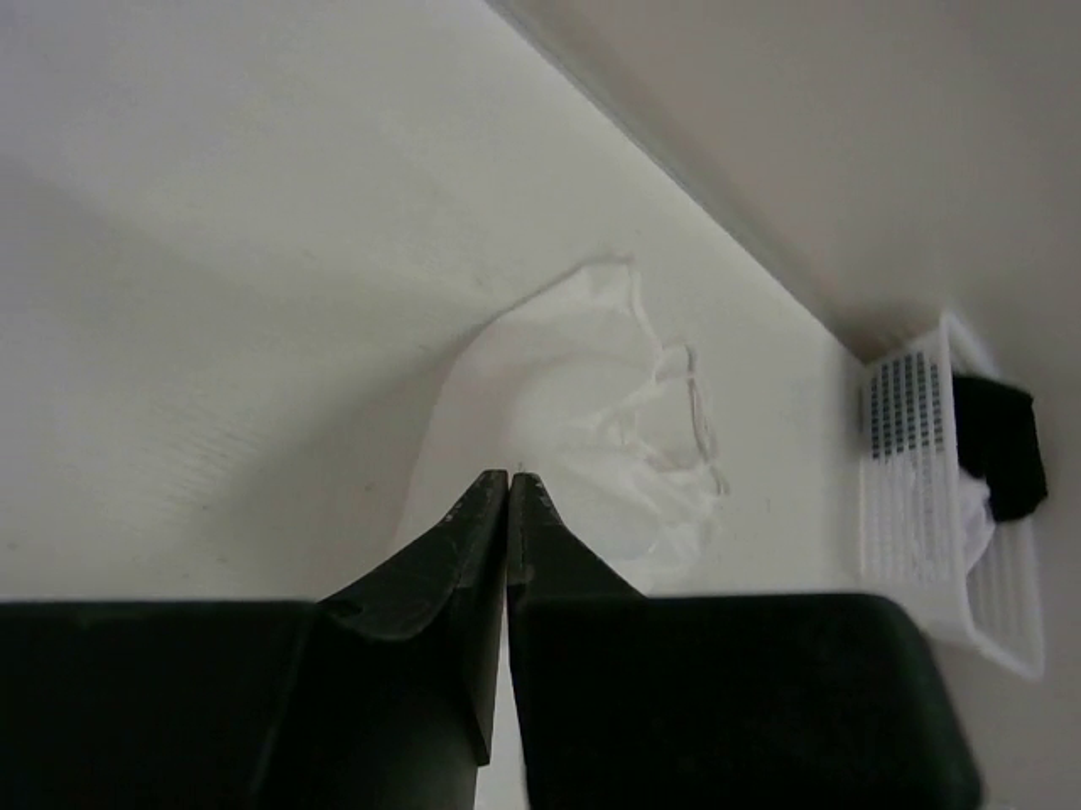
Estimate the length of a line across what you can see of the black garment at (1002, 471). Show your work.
Real size ≈ 17.1 cm
Endpoints: (986, 380), (1011, 521)
Size in the image = √((1011 - 986)² + (521 - 380)²) = 143 px
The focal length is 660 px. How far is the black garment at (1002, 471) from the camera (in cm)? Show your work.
Depth = focal length × real size / size in the image = 660 × 17.1 / 143 = 78.9 cm
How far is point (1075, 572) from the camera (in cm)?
72.0
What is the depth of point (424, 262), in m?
0.385
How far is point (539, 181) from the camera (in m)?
0.463
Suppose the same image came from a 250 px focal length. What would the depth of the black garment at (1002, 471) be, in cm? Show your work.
Depth = focal length × real size / size in the image = 250 × 17.1 / 143 = 29.9 cm
